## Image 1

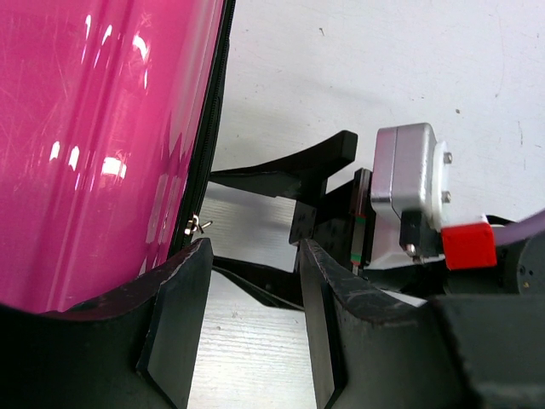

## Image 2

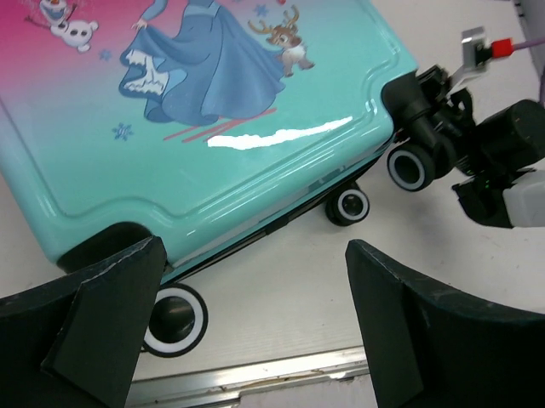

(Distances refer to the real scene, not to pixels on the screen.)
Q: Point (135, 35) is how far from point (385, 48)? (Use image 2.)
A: 235 mm
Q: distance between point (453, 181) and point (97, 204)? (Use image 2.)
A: 572 mm
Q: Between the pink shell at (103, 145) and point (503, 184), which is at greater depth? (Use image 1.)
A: Point (503, 184)
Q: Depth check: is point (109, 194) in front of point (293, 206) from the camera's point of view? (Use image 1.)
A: Yes
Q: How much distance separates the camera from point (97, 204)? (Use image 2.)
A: 241 mm
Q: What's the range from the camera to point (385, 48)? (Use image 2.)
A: 329 mm
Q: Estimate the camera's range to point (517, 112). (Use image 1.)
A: 457 mm
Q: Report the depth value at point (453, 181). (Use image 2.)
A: 587 mm
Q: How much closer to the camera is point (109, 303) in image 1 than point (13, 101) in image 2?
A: 172 mm
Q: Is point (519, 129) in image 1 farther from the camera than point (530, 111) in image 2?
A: Yes
